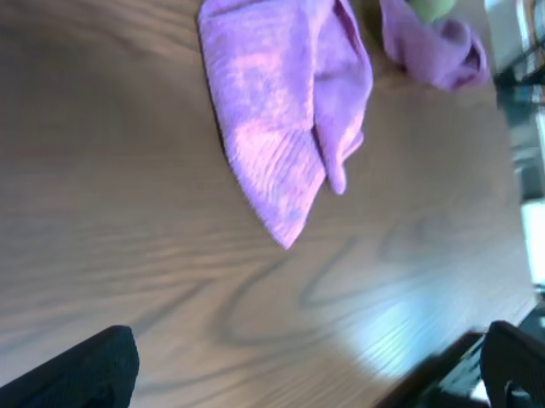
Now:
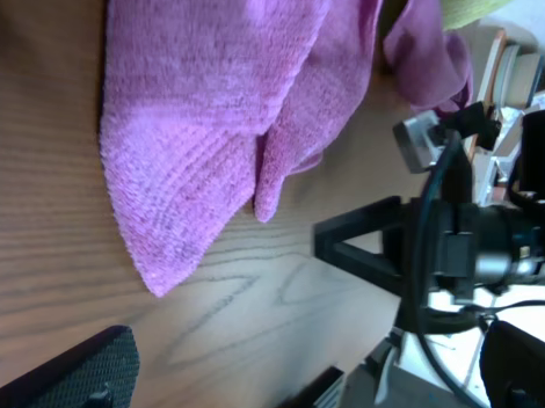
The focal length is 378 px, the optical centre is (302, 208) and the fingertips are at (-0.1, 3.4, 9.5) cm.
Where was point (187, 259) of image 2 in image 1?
[296, 220]
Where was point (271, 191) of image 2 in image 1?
[335, 167]
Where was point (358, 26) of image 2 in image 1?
[351, 46]
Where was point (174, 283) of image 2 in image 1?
[293, 237]
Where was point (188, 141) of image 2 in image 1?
[271, 147]
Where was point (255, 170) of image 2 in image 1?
[320, 157]
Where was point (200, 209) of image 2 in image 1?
[292, 188]
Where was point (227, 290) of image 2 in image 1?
[336, 247]
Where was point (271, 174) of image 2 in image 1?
[330, 154]
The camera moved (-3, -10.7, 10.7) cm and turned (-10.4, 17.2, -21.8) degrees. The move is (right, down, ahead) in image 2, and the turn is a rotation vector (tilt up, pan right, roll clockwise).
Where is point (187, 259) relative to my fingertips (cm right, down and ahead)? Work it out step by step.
In image 1: (296, 220)
Lens distortion: small
Corrected for the turn = (296, 220) rotated by (10.4, -17.2, 21.8) degrees = (189, 125)
Shift in y = 125 − 259 = -134 px
Pixels from centre = 125 − 208 = -83 px
Depth = (focal length × move down − pixels from centre × move ahead) / shift = (378 × (-10.7) − (-83) × 10.7) / (-134) = (-4044.6 − (-888.1)) / (-134) = -3156.5 / (-134) = 23.6 cm
Right of the camera = (x − centre x) × depth / focal length = (187 − 302) × 23.6 / 378 = -7.2 cm
Down from the camera = (y − centre y) × depth / focal length = (259 − 208) × 23.6 / 378 = 3.2 cm
From the fingertips = (right, down, depth) − fingertips = (-7.2, 3.2, 23.6) − (-0.1, 3.4, 9.5) = (-7.1, -0.2, 14.1) cm
Between the fingers? no
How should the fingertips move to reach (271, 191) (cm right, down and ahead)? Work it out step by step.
In image 1: (335, 167)
Lens distortion: small
Corrected for the turn = (335, 167) rotated by (10.4, -17.2, 21.8) degrees = (249, 90)
Shift in y = 90 − 191 = -101 px
Pixels from centre = 90 − 208 = -118 px
Depth = (focal length × move down − pixels from centre × move ahead) / shift = (378 × (-10.7) − (-118) × 10.7) / (-101) = (-4044.6 − (-1262.6)) / (-101) = -2782 / (-101) = 27.5 cm
Right of the camera = (x − centre x) × depth / focal length = (271 − 302) × 27.5 / 378 = -2.3 cm
Down from the camera = (y − centre y) × depth / focal length = (191 − 208) × 27.5 / 378 = -1.2 cm
From the fingertips = (right, down, depth) − fingertips = (-2.3, -1.2, 27.5) − (-0.1, 3.4, 9.5) = (-2.2, -4.6, 18.0) cm
Between the fingers? no
